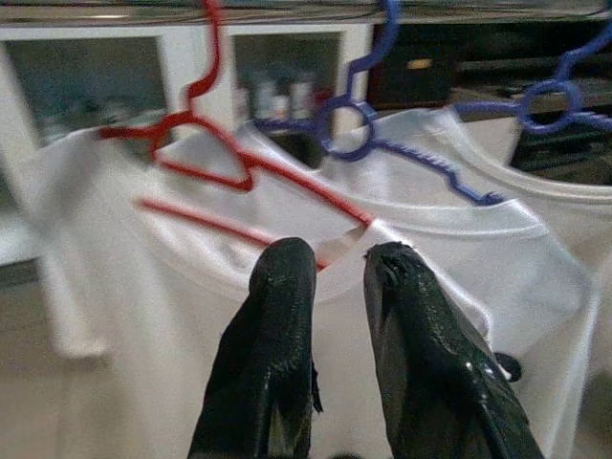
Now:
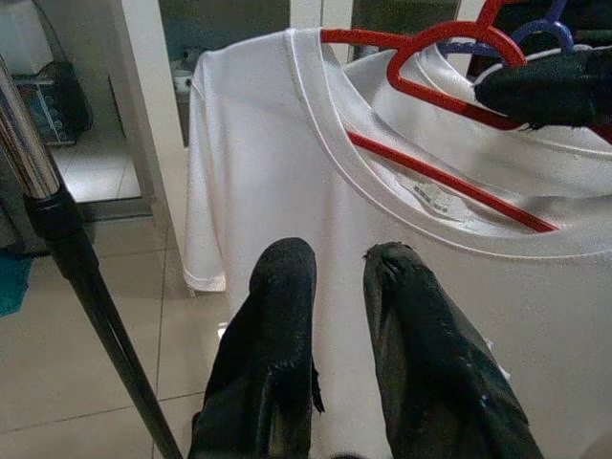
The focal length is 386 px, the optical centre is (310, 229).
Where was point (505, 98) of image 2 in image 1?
moved
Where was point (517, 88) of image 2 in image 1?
moved
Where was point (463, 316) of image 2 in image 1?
on the gripper
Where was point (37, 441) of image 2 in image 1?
out of view
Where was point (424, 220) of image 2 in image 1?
hidden
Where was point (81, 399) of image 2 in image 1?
out of view
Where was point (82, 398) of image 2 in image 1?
out of view
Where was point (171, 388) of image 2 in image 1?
out of view
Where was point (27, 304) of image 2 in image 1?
out of view
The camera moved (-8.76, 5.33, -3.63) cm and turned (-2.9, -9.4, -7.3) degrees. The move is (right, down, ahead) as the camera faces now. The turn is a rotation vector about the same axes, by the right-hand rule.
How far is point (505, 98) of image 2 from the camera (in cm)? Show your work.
Same point in image 1: it moved, so can't triangulate
Estimated depth ≈ 20.1 cm
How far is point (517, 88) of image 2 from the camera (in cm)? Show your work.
Same point in image 1: it moved, so can't triangulate
Estimated depth ≈ 19.5 cm
